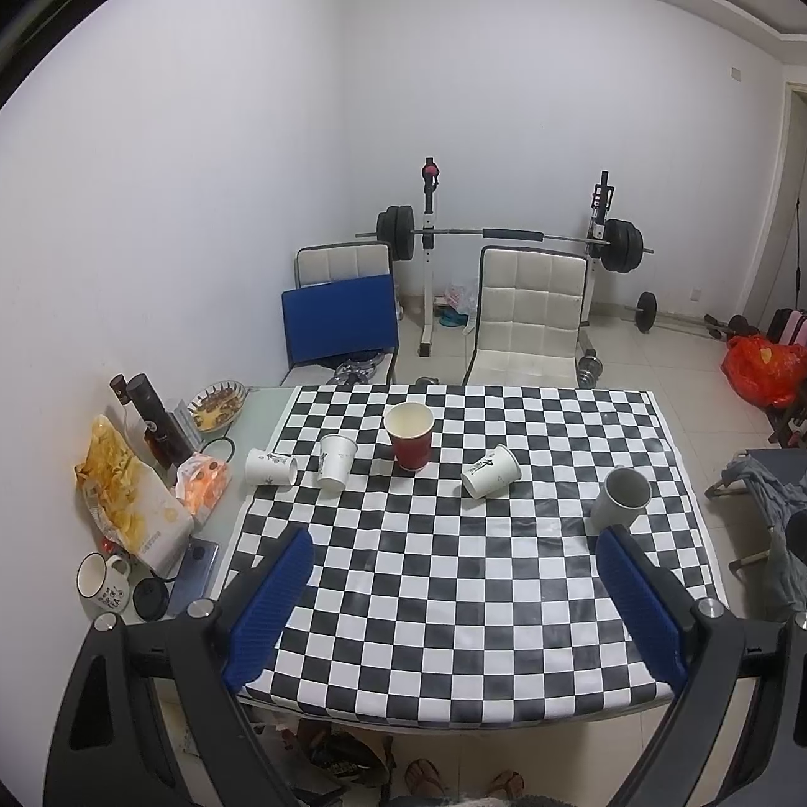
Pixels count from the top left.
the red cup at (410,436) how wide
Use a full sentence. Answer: A grasp on the red cup at (410,436) requires a jaw opening of about 7.6 centimetres.
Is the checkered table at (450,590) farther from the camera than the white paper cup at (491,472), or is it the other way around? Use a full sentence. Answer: Of the pair the checkered table at (450,590) and the white paper cup at (491,472), the one farther out is the white paper cup.
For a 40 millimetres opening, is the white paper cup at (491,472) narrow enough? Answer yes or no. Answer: No.
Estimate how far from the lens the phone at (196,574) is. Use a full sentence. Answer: In camera coordinates, the phone at (196,574) has a depth of 52.0 centimetres.
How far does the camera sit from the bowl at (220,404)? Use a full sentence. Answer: The distance from the camera to the bowl at (220,404) is 81.6 centimetres.
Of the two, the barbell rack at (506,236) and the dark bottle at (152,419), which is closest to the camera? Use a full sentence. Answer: From the camera's viewpoint, the closer of the barbell rack at (506,236) and the dark bottle at (152,419) is the dark bottle.
